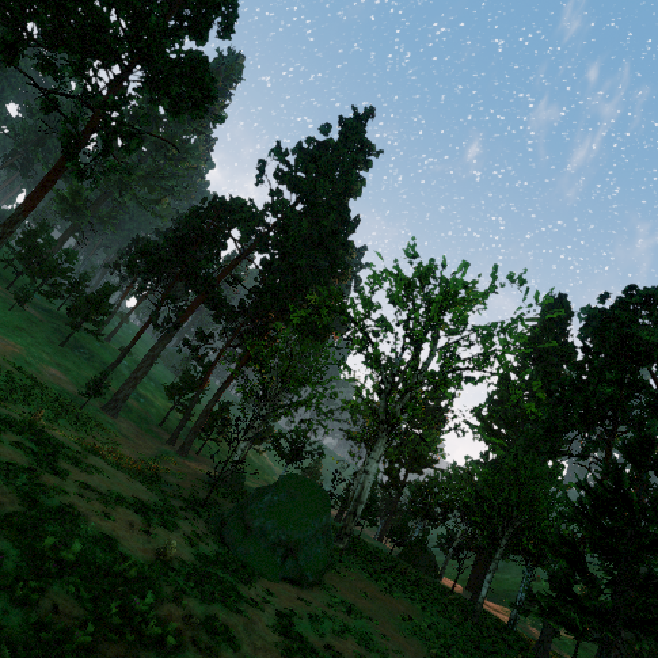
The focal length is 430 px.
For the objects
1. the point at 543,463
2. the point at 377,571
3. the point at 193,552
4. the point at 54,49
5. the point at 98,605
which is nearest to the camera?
the point at 98,605

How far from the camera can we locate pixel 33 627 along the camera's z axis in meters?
8.33

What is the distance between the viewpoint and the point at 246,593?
54.6ft

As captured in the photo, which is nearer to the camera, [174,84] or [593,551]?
[593,551]

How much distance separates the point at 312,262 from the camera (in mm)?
43902

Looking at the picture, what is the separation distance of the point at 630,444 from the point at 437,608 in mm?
13711

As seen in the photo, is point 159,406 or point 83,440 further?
point 159,406

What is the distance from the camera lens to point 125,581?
11685 mm

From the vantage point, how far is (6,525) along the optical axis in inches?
435

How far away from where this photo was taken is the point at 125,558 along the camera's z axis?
1310 cm

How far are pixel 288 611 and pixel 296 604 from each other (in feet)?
3.85

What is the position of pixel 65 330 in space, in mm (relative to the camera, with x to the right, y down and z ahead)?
(-31960, 308, 54908)

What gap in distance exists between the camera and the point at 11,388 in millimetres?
28353

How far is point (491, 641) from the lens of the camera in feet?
73.7

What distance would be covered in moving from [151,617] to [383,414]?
21471mm

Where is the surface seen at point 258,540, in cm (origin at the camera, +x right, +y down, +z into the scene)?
(-360, 1104, 2241)

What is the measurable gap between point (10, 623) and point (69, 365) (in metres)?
42.6

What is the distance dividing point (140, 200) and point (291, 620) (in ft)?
254

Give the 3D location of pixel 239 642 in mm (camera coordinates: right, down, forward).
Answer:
(-2556, 9086, 12403)

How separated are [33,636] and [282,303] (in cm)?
3426

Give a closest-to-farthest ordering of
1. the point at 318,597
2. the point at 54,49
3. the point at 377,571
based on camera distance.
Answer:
the point at 318,597
the point at 377,571
the point at 54,49

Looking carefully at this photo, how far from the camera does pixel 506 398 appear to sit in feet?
181

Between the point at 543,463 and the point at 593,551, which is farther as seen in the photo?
the point at 543,463
